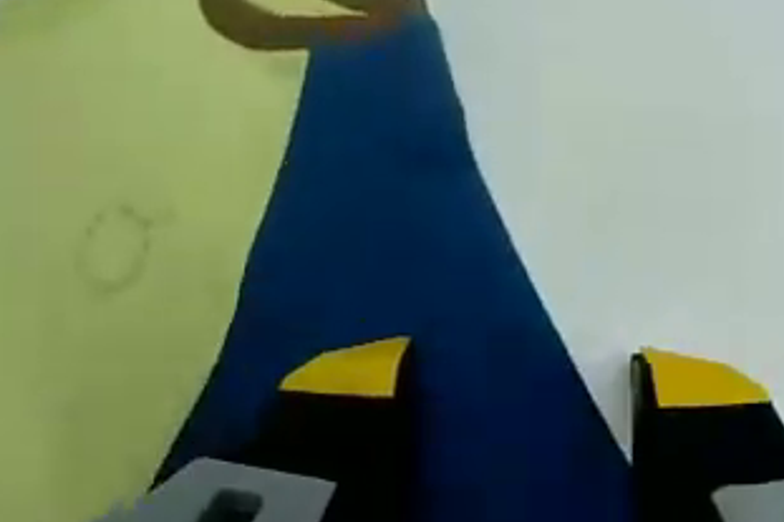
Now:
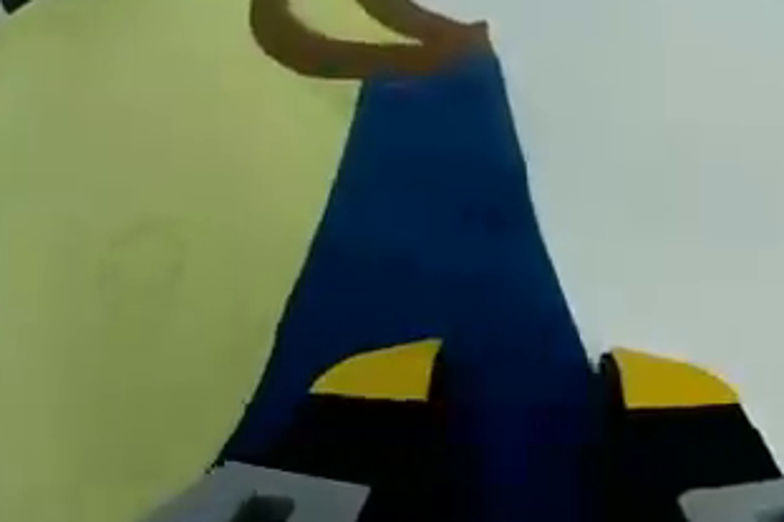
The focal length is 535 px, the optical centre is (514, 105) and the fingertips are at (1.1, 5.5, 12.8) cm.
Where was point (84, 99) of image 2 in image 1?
[45, 92]
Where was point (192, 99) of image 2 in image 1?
[149, 81]
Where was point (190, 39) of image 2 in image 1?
[142, 24]
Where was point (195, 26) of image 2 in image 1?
[146, 12]
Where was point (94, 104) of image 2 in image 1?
[55, 96]
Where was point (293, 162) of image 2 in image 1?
[248, 129]
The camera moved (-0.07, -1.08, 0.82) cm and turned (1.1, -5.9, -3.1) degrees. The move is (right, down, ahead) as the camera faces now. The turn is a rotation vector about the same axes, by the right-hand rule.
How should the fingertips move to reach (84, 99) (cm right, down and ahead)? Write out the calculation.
In image 1: (45, 92)
Lens distortion: too large to triangulate
Depth ≈ 18.5 cm
Right of the camera ≈ -19.6 cm
Down from the camera ≈ -0.3 cm
From the fingertips = (right, down, depth) - fingertips = (-19.6, -0.3, 18.5) - (1.1, 5.5, 12.8) = (-20.7, -5.8, 5.7) cm
Between the fingers? no
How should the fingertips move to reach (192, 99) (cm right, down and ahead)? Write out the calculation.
In image 1: (149, 81)
Lens distortion: too large to triangulate
Depth ≈ 18.1 cm
Right of the camera ≈ -12.5 cm
Down from the camera ≈ -0.2 cm
From the fingertips = (right, down, depth) - fingertips = (-12.5, -0.2, 18.1) - (1.1, 5.5, 12.8) = (-13.6, -5.7, 5.3) cm
Between the fingers? no
